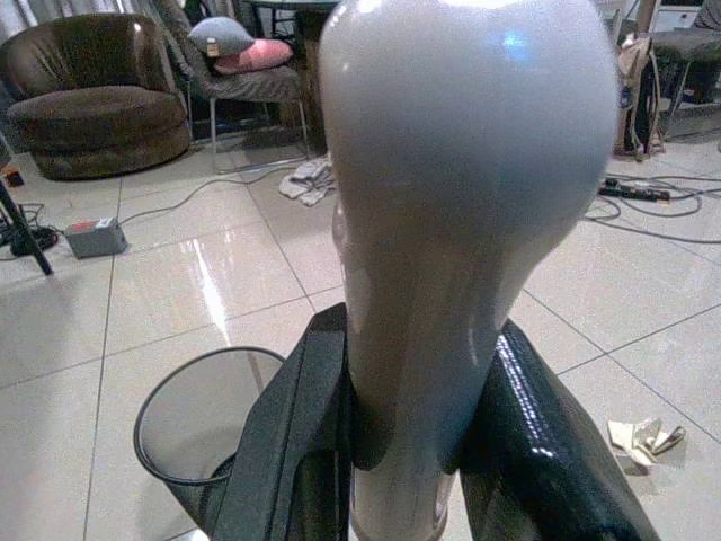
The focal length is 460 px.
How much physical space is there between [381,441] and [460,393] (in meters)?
0.016

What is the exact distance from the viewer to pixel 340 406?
2.45 inches

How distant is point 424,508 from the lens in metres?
0.085

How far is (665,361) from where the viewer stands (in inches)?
38.03

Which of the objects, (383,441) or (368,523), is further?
(368,523)

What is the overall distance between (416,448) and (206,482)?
57.1 centimetres

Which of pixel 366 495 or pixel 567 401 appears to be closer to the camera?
pixel 567 401

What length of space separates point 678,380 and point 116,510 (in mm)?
1091

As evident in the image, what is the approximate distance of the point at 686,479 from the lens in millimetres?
770

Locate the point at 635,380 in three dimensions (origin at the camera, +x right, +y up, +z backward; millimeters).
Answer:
(557, -219, -933)

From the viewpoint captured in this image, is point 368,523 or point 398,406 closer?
point 398,406

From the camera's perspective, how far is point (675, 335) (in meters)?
1.021

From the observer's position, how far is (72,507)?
0.808 meters

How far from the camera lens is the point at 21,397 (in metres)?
1.024

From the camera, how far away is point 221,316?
3.976ft

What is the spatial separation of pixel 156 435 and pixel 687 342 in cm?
106.9

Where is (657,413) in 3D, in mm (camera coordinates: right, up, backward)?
(560, -266, -871)
